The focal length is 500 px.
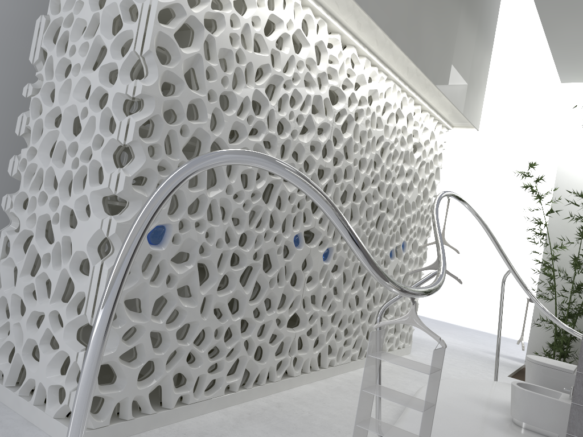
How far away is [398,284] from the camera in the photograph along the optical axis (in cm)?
247

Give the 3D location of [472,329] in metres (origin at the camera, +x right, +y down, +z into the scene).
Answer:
(3.74, 2.30, 10.42)

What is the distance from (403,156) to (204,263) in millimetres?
3194

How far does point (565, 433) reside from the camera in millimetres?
3837

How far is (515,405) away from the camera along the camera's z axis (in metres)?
4.08

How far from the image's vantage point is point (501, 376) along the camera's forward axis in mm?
6475

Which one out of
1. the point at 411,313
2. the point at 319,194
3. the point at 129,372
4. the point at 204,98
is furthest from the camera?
the point at 204,98

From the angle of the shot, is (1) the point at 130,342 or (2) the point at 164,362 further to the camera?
(2) the point at 164,362

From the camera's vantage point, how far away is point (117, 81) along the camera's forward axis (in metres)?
2.88

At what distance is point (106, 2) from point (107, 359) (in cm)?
210

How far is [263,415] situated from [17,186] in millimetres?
2943

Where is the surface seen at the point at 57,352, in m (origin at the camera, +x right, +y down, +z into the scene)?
(-1.34, 0.77, 2.90)

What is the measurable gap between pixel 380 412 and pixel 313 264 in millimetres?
1398

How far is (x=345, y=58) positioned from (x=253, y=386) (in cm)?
289

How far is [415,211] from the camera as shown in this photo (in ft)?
20.8

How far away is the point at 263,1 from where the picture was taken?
349 centimetres

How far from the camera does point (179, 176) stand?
1.79 metres

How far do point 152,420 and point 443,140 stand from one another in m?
5.22

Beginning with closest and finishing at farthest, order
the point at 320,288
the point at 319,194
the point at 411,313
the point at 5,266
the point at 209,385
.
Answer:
the point at 319,194 → the point at 411,313 → the point at 5,266 → the point at 209,385 → the point at 320,288

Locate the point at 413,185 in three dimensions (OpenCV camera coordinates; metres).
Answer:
(1.49, -0.40, 6.16)

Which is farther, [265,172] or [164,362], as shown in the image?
[265,172]

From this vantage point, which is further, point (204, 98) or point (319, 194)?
point (204, 98)

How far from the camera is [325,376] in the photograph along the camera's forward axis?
494 centimetres
